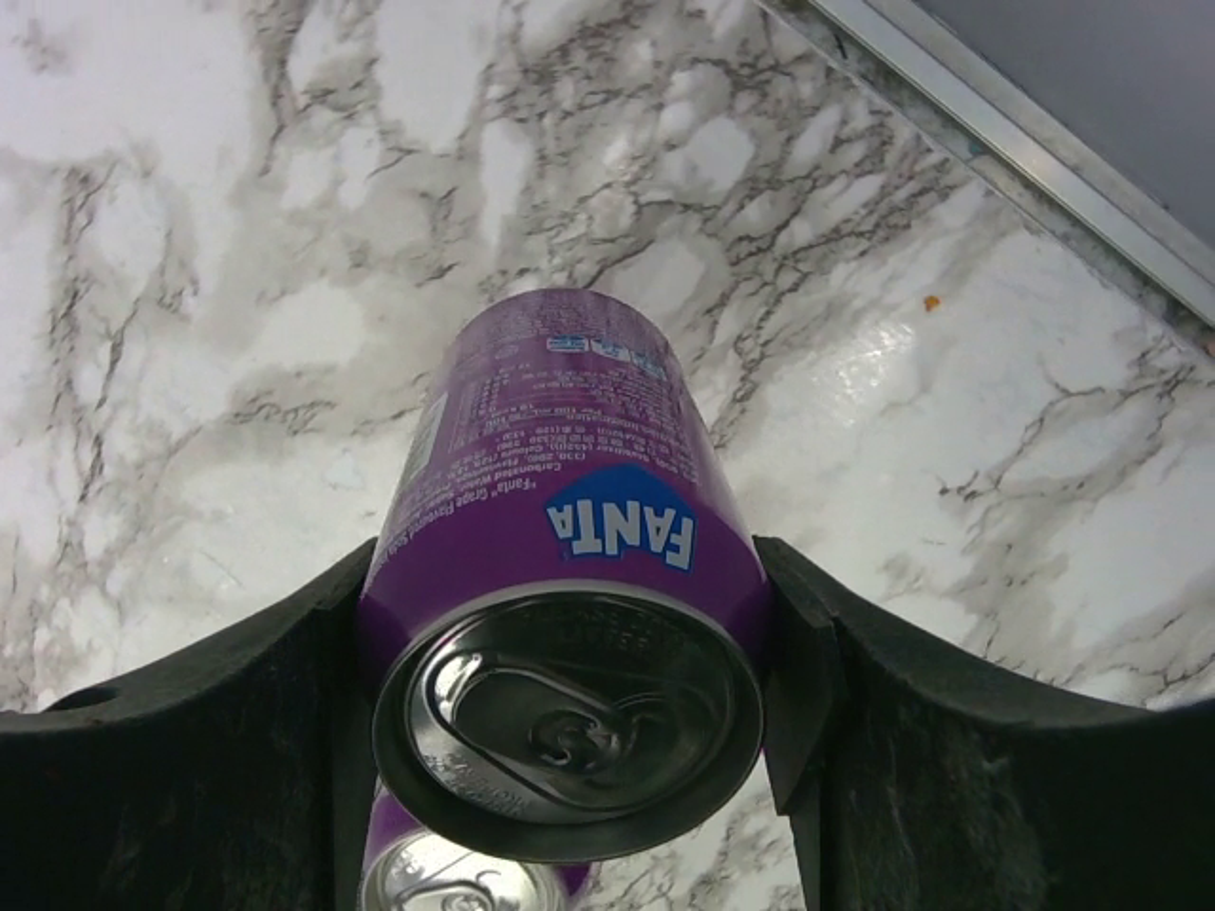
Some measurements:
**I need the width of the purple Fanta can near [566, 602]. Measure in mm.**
59 mm.

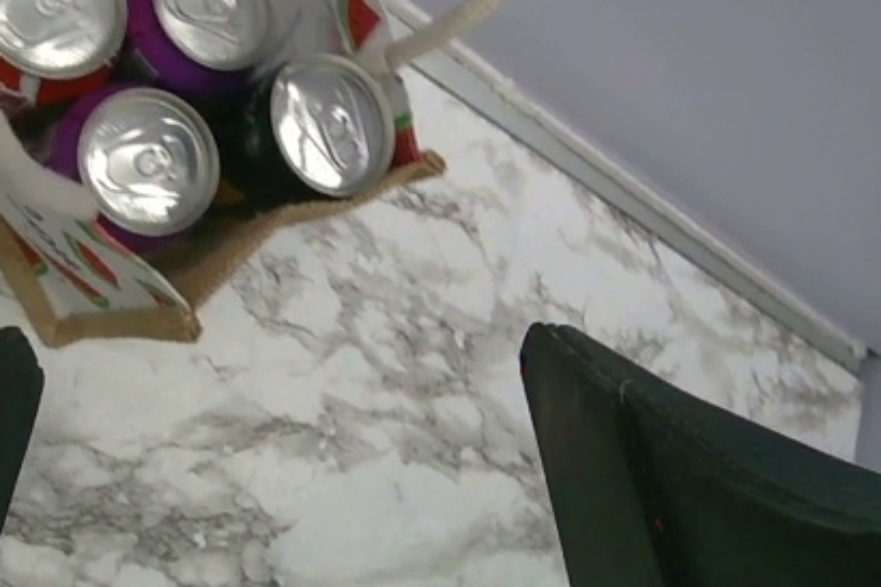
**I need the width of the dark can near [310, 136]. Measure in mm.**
68 mm.

